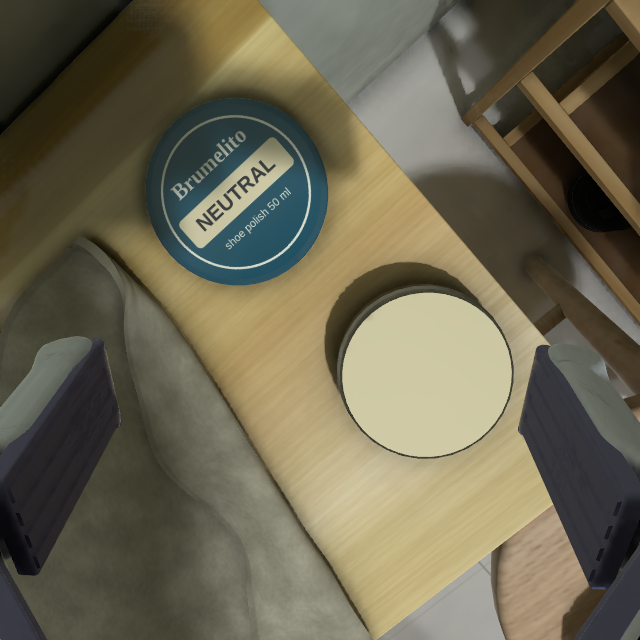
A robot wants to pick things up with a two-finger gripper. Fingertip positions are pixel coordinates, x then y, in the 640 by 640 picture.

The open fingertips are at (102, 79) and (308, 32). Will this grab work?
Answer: No

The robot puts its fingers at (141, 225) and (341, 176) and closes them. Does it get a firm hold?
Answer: Yes

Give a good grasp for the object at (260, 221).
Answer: [[199, 289], [280, 95]]

